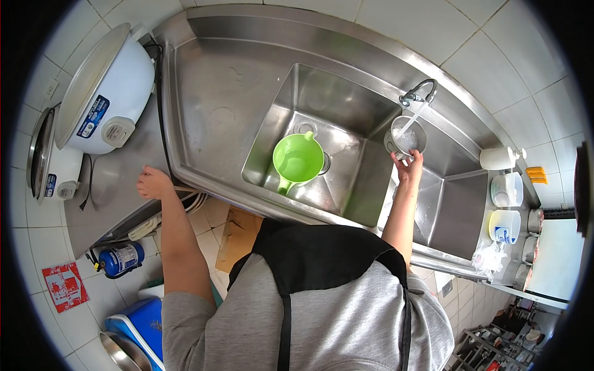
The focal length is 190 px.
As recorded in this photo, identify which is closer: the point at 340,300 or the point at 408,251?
the point at 340,300

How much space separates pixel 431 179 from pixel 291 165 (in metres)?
0.78

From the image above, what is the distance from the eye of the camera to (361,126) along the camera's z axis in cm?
86.3

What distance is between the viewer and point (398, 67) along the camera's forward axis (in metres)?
0.47

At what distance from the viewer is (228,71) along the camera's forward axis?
537 mm

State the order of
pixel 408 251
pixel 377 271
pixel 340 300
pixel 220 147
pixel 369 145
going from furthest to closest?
pixel 369 145 → pixel 220 147 → pixel 408 251 → pixel 377 271 → pixel 340 300

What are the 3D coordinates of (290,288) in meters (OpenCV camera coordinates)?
(-0.012, 0.122, 0.212)

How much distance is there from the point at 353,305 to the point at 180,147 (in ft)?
1.91

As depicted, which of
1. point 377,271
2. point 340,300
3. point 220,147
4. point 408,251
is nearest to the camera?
point 340,300

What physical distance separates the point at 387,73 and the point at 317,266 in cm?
65.7

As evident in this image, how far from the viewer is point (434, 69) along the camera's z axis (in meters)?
0.40

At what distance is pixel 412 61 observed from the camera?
408 millimetres

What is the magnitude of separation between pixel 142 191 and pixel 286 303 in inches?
19.26

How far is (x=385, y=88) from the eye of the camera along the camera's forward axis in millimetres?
550

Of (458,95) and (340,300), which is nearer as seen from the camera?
(340,300)

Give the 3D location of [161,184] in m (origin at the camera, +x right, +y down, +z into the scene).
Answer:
(-0.350, -0.015, 0.384)

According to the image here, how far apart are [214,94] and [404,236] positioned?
0.69 meters

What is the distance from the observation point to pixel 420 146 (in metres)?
0.48

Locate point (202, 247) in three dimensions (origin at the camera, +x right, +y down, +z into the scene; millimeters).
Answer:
(-740, 434, 1261)

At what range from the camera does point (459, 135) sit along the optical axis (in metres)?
0.54

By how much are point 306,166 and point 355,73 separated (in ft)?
1.46

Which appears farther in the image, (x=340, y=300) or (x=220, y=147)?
(x=220, y=147)

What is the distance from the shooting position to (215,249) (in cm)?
126.7
